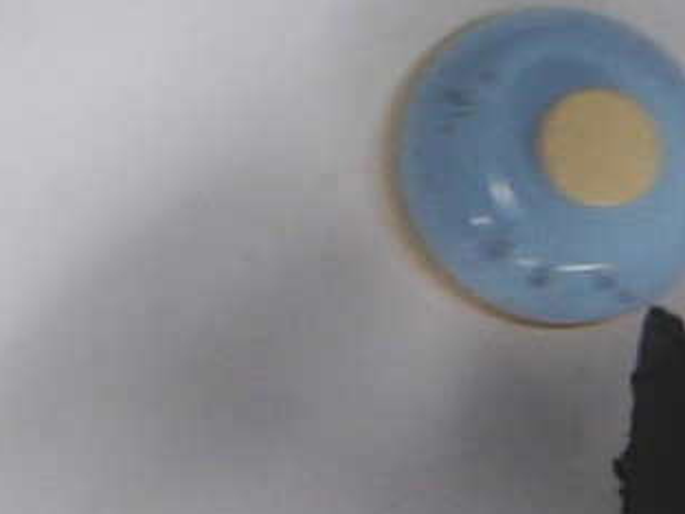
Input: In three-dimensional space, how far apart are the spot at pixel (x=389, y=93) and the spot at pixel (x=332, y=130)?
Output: 1.4 cm
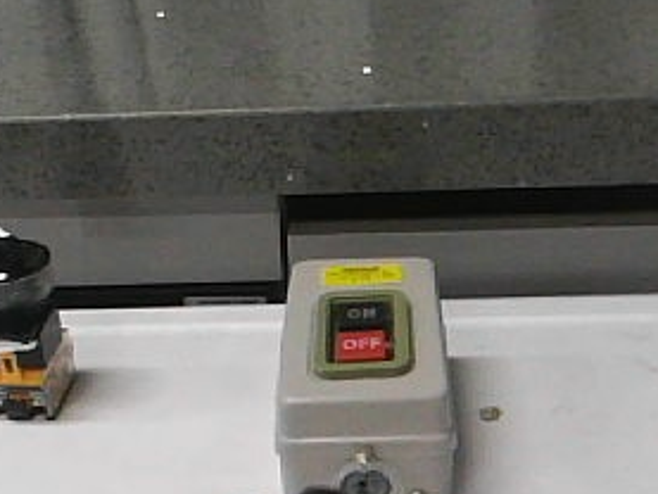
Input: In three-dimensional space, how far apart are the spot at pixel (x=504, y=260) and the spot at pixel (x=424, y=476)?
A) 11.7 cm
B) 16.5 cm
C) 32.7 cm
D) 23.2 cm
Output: B
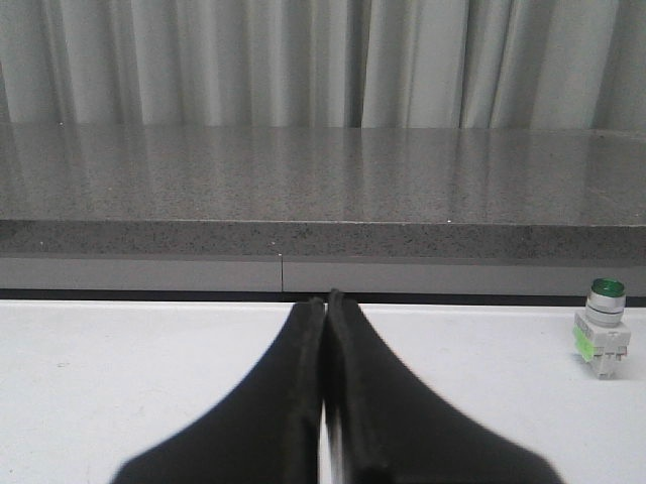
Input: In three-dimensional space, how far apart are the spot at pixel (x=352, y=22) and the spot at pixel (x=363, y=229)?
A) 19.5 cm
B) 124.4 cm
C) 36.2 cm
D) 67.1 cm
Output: D
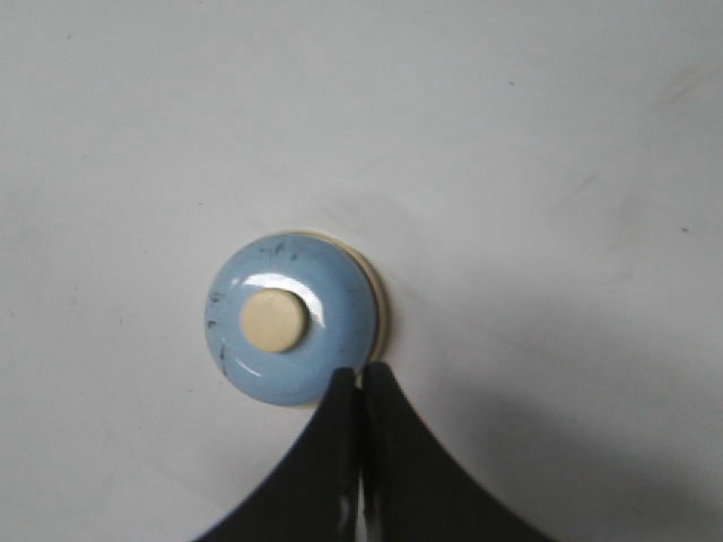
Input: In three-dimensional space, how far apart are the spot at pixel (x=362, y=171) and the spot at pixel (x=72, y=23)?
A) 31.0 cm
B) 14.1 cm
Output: B
